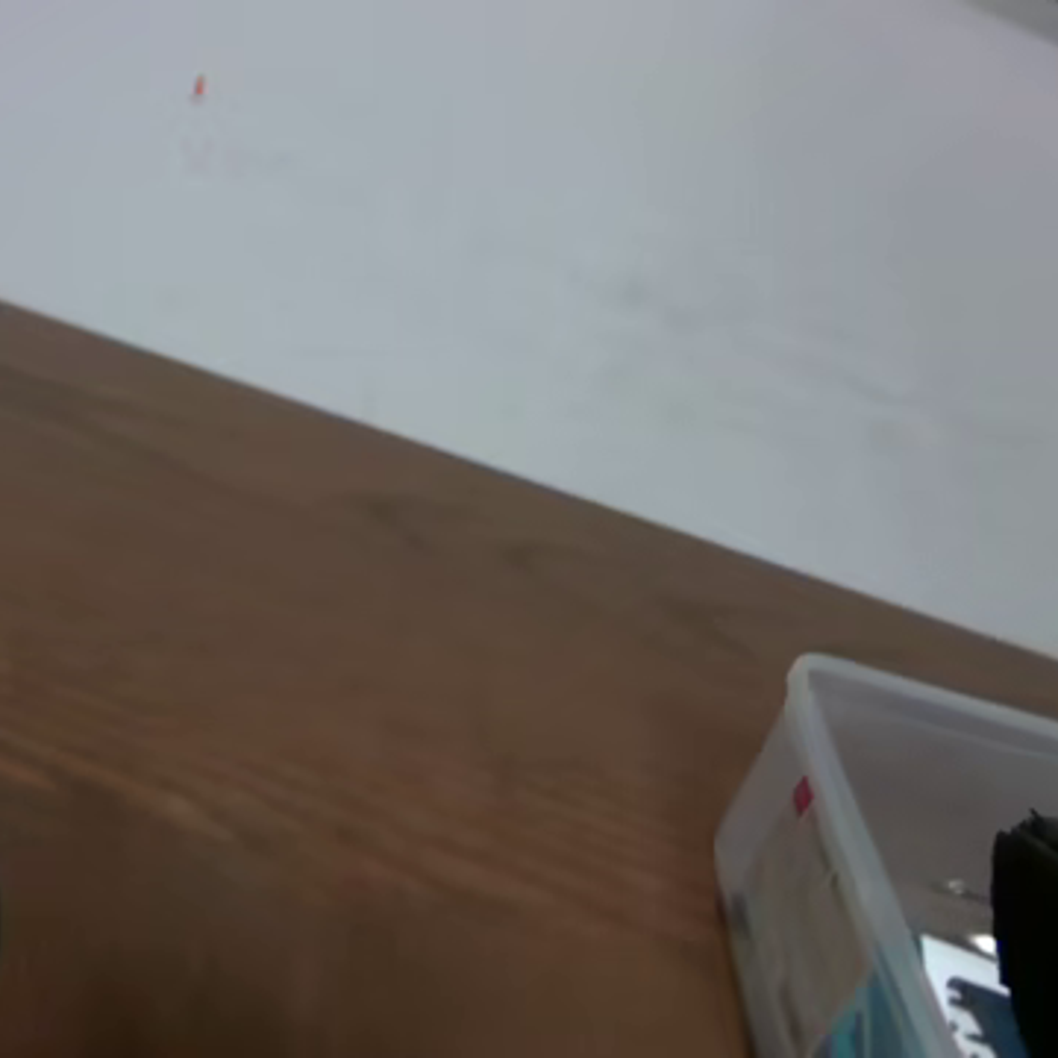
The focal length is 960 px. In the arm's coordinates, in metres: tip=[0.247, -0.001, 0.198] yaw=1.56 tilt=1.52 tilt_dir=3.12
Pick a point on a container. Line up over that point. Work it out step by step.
Container: pixel (900, 768)
Going straight down, the gripper lands: below the image
Offset right in the image ≈ 0.217 m
Offset up in the image ≈ 0.236 m
Image right, in the arm's axes = (cos(yaw), sin(yaw)) = (cos(1.56), sin(1.56)) = (0.011, 1.000)
Image up, in the arm's axes = (-sin(yaw), cos(yaw)) = (-1.000, 0.011)
Move = offset right × image right + offset up × image up = 0.217 × (0.011, 1.000) + 0.236 × (-1.000, 0.011) = (-0.234, 0.220) m
New position = tip + move = (0.247, -0.001) + (-0.234, 0.220) = (0.013, 0.219) m
Distance to move = √((-0.234)² + 0.220²) = 0.321 m
Lined up to begin with (within 0.02 m)? 0.321 ≥ 0.02, so no
